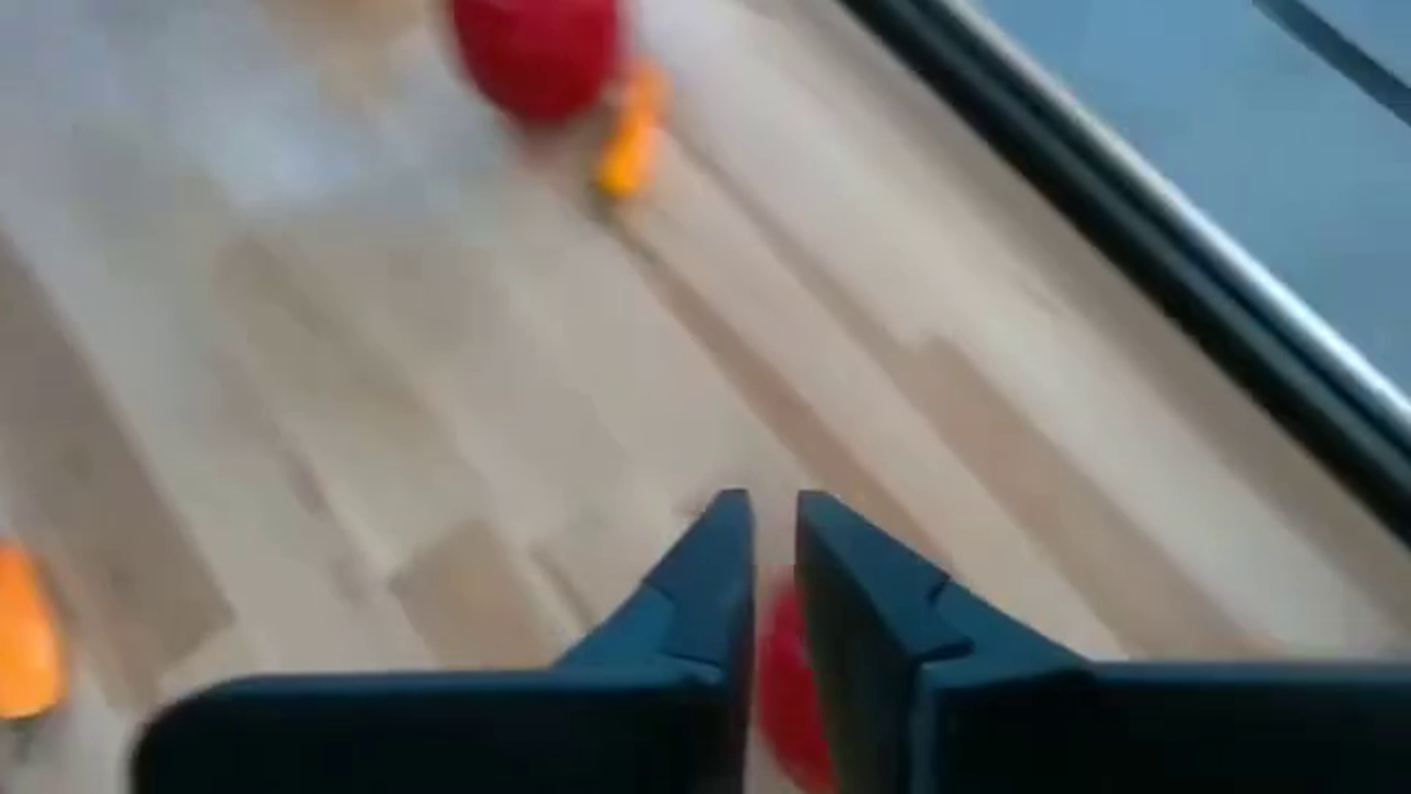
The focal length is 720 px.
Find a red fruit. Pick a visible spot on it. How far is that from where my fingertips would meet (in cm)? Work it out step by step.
Where the fingertips would meet: at (788, 521), depth ≈ 10.9 cm
Red fruit: at (541, 45), depth ≈ 23.5 cm
Forward = object depth - fingertip depth = 23.5 - 10.9 = 12.6 cm
Right of the fingertips ≈ -7.0 cm
Down from the fingertips ≈ -13.6 cm
Distance = sqrt(forward^2 + right^2 + down^2) = sqrt(12.6^2 + (-7.0)^2 + (-13.6)^2) = 19.8 cm
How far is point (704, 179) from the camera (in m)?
0.278
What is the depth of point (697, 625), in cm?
6.4
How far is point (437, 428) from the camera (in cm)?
25.0
